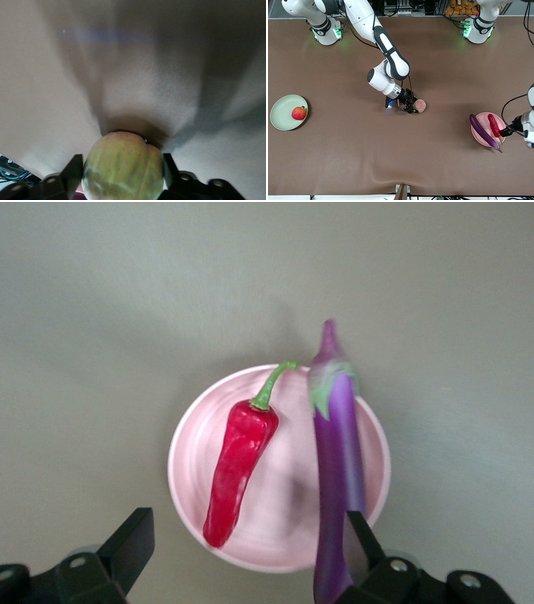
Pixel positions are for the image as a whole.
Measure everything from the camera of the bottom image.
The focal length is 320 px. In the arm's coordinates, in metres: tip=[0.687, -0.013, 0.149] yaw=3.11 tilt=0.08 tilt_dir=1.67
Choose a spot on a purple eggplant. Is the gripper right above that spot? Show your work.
Purple eggplant: at (338, 462)
Spot straight below the gripper: (255, 460)
Gap right in the picture ≈ 0.065 m
Gap up in the picture ≈ 0.003 m
Picture right, in the arm's axes = (cos(yaw), sin(yaw)) = (cos(3.11), sin(3.11)) = (-1.000, 0.032)
Picture up, in the arm's axes = (-sin(yaw), cos(yaw)) = (-0.032, -1.000)
Move = gap right · picture right + gap up · picture up = 0.065 · (-1.000, 0.032) + 0.003 · (-0.032, -1.000) = (-0.065, -0.001) m
Goal = tip + move = (0.687, -0.013) + (-0.065, -0.001) = (0.622, -0.014) m
Length of the move = √((-0.065)² + (-0.001)²) = 0.065 m
Lined up (within 0.02 m)? 0.065 ≥ 0.02, so no
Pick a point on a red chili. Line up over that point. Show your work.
Red chili: at (238, 468)
Spot straight below the gripper: (255, 460)
Gap right in the picture ≈ -0.015 m
Gap up in the picture ≈ -0.006 m
Picture right, in the arm's axes = (cos(yaw), sin(yaw)) = (cos(3.11), sin(3.11)) = (-1.000, 0.032)
Picture up, in the arm's axes = (-sin(yaw), cos(yaw)) = (-0.032, -1.000)
Move = gap right · picture right + gap up · picture up = -0.015 · (-1.000, 0.032) + (-0.006) · (-0.032, -1.000) = (0.015, 0.006) m
Goal = tip + move = (0.687, -0.013) + (0.015, 0.006) = (0.702, -0.007) m
Length of the move = √(0.015² + 0.006²) = 0.016 m
Lined up to begin with (within 0.02 m)? 0.016 < 0.02, so yes
